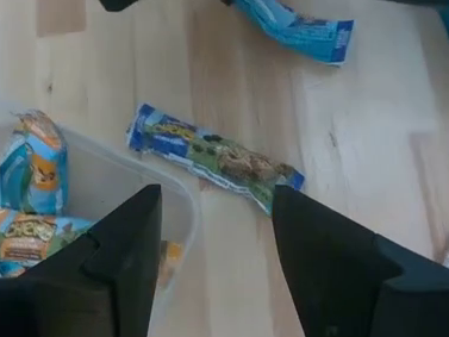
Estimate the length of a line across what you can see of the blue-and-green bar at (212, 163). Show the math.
True size ≈ 3.3 cm
Edge pixels: (206, 178), (225, 139)
Apparent size = √((225 − 206)² + (178 − 139)²) = 43 px
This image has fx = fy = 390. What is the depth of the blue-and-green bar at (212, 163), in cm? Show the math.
Distance from the camera = focal length × true size ÷ apparent size = 390 × 3.3 ÷ 43 = 29.9 cm
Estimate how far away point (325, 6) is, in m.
0.304
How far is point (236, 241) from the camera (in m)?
0.284
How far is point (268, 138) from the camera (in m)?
0.294
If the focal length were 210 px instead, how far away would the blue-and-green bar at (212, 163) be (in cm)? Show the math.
Distance from the camera = focal length × true size ÷ apparent size = 210 × 3.3 ÷ 43 = 16.1 cm
